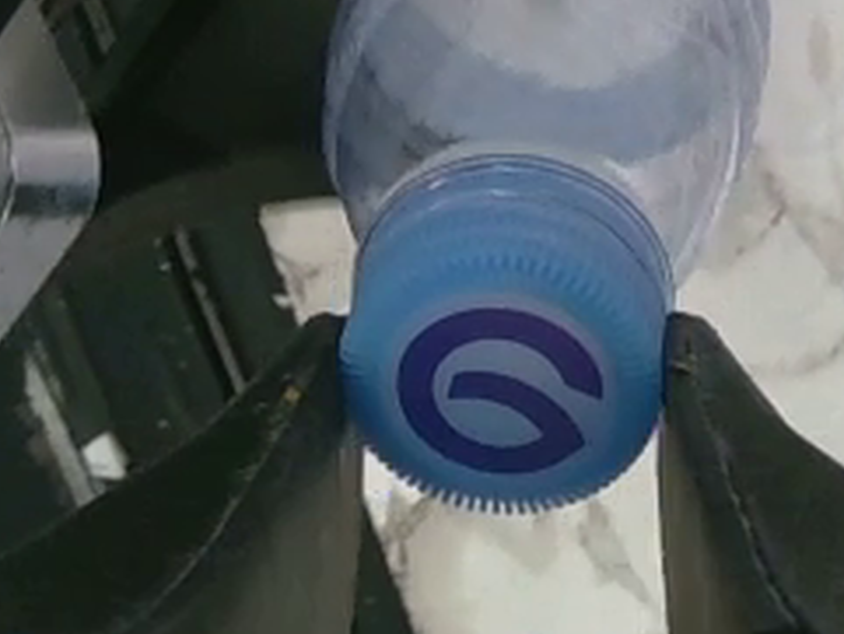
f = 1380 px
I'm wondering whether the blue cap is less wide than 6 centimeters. Yes
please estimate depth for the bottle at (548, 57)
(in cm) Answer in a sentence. It's about 16.6 centimeters away.
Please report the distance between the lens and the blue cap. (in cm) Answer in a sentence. It's about 12.6 centimeters away.
